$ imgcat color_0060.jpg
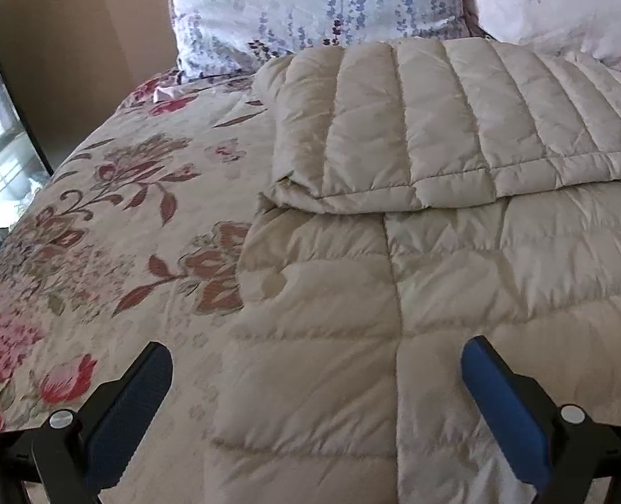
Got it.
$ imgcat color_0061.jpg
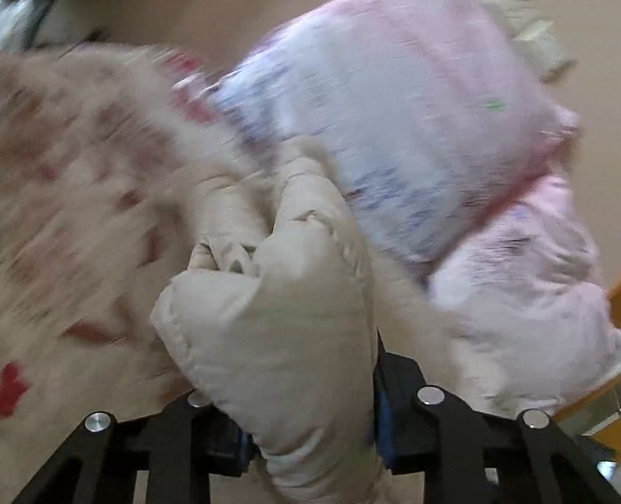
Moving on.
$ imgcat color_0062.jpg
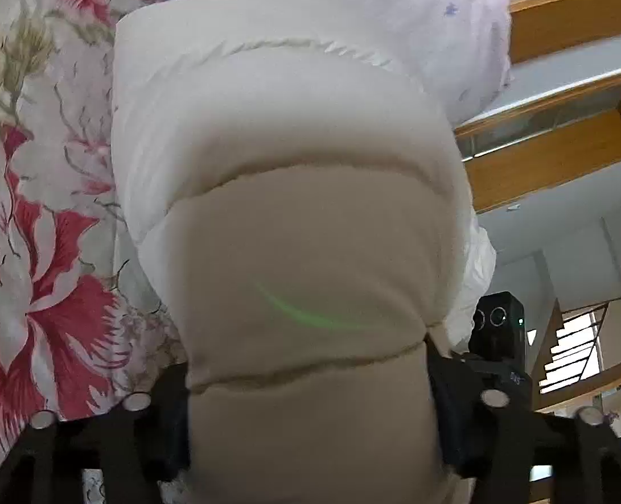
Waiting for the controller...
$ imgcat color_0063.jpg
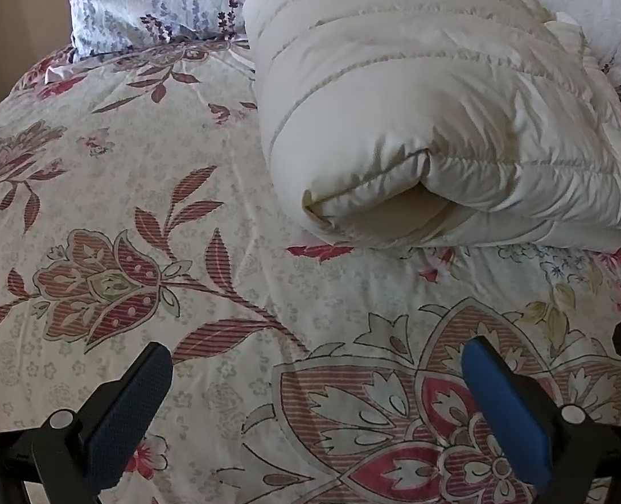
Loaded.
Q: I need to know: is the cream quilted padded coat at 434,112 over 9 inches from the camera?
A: Nope.
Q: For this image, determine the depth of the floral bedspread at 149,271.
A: 6.2 inches.
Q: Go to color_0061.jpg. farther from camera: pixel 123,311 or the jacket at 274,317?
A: Pixel 123,311.
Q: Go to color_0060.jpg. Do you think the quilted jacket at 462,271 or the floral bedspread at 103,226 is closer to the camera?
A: The quilted jacket.
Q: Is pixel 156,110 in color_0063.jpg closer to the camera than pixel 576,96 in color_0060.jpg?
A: Nope.
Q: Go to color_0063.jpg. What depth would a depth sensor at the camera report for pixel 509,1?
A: 6.2 inches.
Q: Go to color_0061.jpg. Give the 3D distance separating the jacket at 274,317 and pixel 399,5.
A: 18.2 inches.
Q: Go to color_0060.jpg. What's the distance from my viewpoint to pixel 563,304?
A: 4.7 inches.
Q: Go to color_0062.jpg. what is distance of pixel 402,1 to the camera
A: 10.0 inches.
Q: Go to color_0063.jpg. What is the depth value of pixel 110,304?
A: 5.8 inches.
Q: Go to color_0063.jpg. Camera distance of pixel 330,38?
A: 5.0 inches.
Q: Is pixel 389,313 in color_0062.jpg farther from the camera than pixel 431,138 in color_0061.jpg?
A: Nope.
